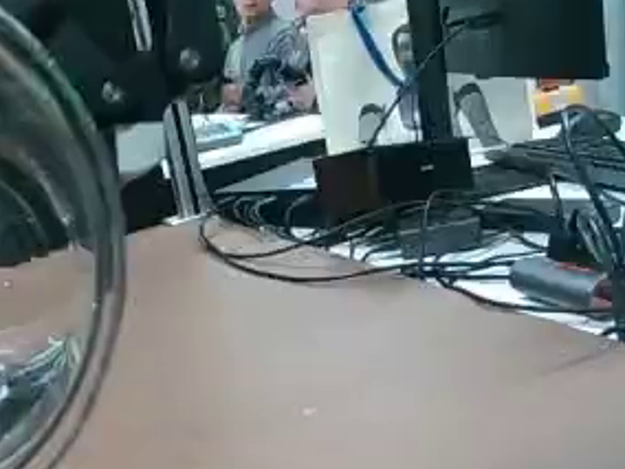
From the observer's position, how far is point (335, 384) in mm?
636

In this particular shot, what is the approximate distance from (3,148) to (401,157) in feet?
2.790

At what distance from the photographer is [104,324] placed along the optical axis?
207mm

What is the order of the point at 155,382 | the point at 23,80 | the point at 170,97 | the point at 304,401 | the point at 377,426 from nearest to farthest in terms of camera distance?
1. the point at 23,80
2. the point at 170,97
3. the point at 377,426
4. the point at 304,401
5. the point at 155,382

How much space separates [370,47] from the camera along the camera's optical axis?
1.517 meters

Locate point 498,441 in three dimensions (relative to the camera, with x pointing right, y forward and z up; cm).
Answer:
(10.8, 51.6, -12.3)

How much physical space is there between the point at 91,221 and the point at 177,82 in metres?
0.044

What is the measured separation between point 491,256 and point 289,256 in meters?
0.249

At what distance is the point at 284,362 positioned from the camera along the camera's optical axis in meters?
0.691

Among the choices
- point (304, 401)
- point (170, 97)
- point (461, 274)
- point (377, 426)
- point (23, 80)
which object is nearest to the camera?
point (23, 80)

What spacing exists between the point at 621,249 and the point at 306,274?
0.368m

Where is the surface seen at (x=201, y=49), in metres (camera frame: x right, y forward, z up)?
(-0.029, 0.222, 0.047)

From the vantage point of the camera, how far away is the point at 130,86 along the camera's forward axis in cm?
21.4

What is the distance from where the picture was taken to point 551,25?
1.038m

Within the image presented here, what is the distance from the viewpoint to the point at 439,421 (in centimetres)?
55.2

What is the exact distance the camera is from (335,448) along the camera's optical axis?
1.762 feet

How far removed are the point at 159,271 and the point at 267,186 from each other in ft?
0.783

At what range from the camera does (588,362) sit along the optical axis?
1.991ft

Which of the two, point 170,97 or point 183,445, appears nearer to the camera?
point 170,97

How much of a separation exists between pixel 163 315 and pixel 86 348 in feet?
2.268

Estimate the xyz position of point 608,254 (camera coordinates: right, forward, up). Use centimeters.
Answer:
(21.0, 65.6, -1.6)

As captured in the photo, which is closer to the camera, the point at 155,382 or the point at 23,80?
the point at 23,80

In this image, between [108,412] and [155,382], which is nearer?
[108,412]
